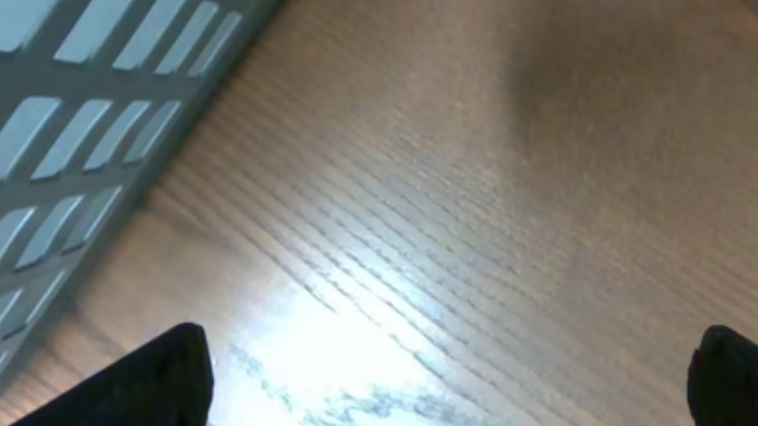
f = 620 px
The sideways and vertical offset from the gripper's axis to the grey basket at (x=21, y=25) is 3.2 inches to the left and 1.6 inches up.
